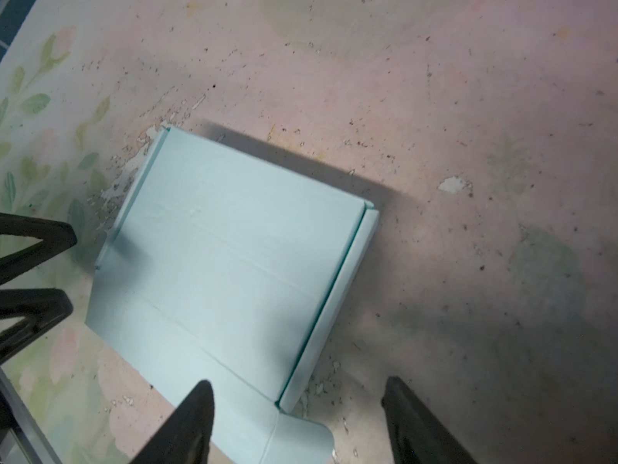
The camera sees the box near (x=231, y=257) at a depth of 0.143 metres.
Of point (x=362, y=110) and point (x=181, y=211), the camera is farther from point (x=362, y=110).
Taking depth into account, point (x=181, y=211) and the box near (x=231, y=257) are 0.046 metres apart.
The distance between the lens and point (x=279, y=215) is 0.142 metres.
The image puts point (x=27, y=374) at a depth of 0.215 metres.
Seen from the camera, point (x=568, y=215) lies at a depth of 0.147 metres.
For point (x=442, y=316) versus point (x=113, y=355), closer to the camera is point (x=442, y=316).
